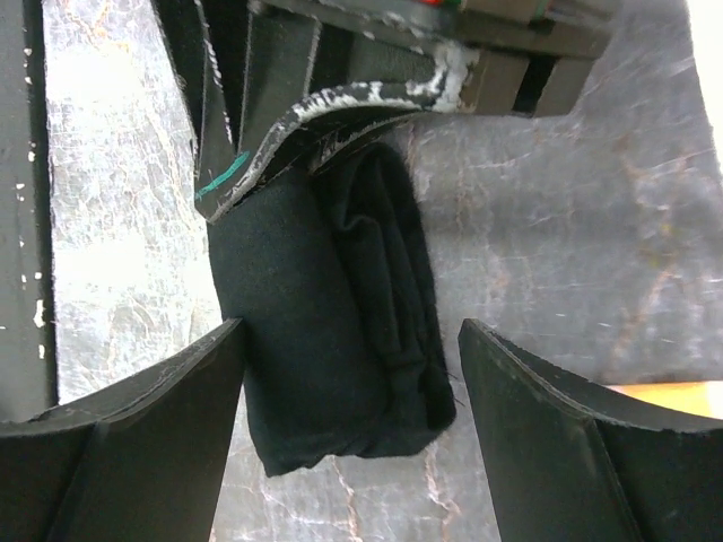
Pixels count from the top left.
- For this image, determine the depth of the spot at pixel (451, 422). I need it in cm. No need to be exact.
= 17
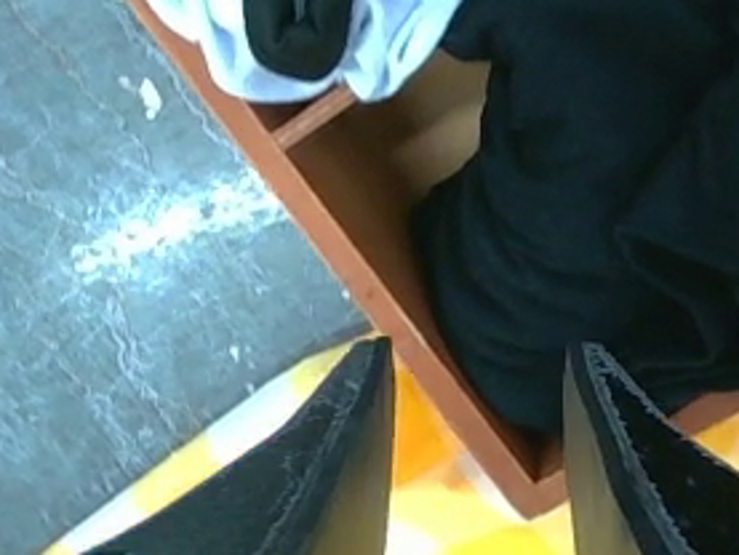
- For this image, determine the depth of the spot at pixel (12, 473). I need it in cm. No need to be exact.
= 29
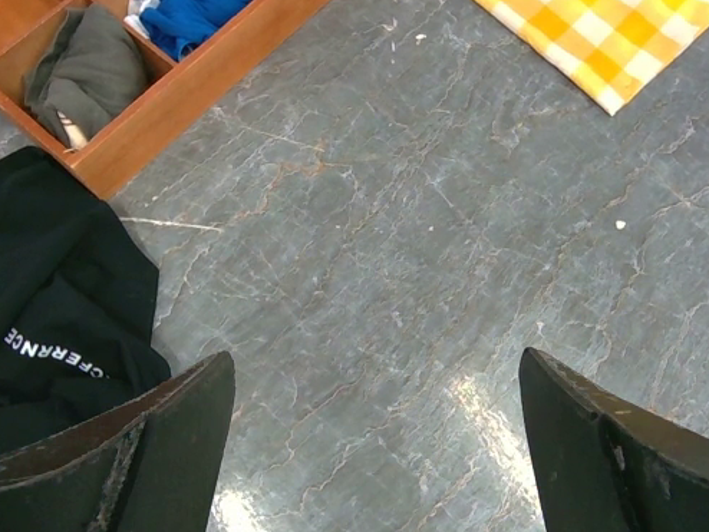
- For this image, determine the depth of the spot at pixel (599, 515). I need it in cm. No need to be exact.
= 9
